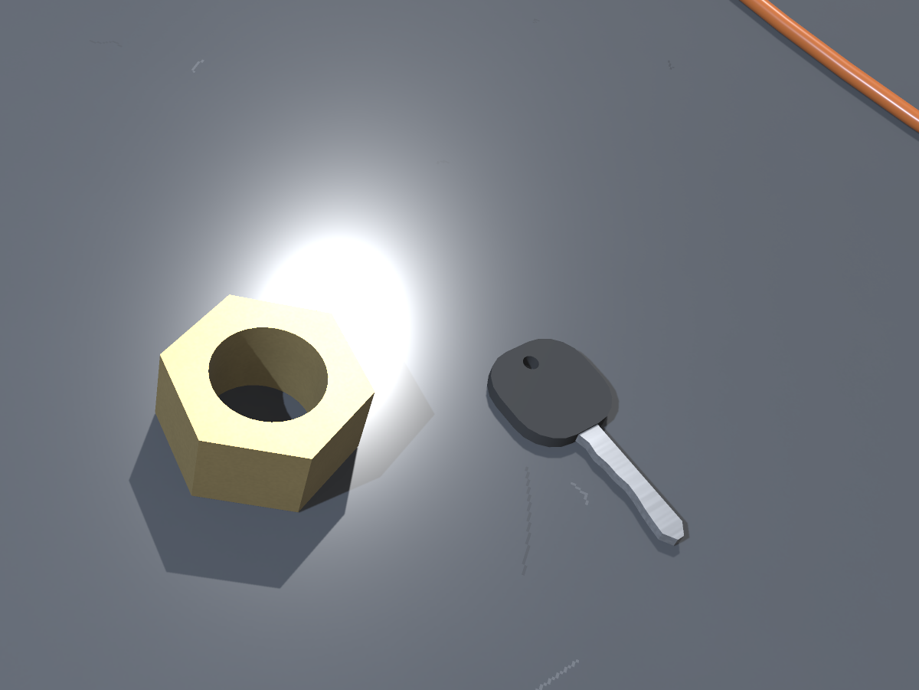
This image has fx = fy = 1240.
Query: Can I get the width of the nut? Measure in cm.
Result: Maybe 4.3 centimeters.
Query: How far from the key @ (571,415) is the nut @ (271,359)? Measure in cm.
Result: I'd say 7.1 centimeters.
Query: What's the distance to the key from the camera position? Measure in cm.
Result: About 29.0 centimeters.
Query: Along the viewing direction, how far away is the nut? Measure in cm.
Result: Close to 27.2 centimeters.
